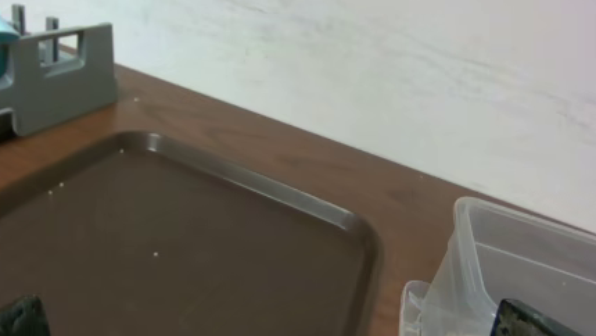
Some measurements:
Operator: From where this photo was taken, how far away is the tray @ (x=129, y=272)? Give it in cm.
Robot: 32 centimetres
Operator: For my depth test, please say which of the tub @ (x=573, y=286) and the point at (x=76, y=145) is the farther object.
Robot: The point at (x=76, y=145)
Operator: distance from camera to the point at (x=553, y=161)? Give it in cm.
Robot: 57 centimetres
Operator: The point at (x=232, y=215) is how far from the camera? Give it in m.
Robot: 0.41 metres
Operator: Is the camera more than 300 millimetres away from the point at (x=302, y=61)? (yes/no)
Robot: Yes
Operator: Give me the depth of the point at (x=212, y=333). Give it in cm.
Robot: 29 centimetres
